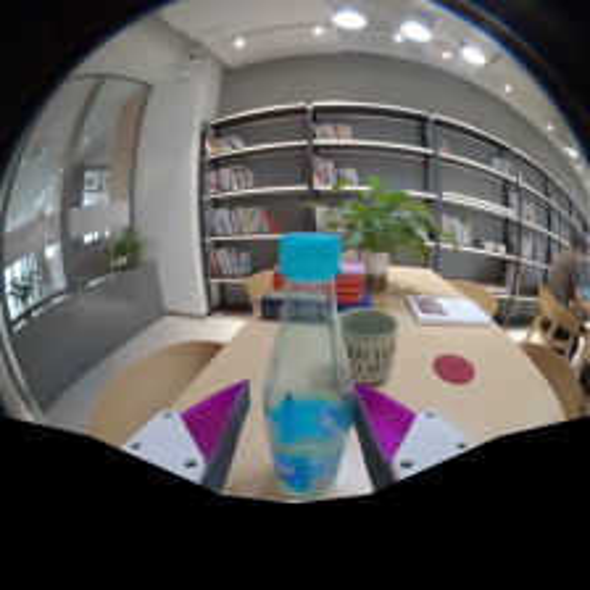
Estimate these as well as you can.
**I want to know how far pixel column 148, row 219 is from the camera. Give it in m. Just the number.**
2.08

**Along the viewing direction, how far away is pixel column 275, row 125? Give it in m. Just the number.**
1.83

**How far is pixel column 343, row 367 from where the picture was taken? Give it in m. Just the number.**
0.13

